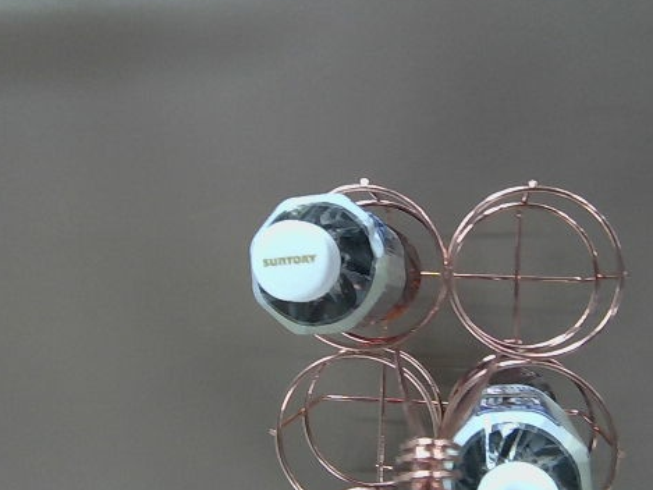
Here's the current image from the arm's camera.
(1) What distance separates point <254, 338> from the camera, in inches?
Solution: 19.0 in
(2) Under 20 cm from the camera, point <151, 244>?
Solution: no
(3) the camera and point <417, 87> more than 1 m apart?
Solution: no
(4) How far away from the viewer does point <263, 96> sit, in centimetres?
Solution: 48.6 cm
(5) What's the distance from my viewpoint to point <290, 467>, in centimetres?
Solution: 47.7 cm
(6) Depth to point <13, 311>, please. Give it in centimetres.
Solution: 50.8 cm
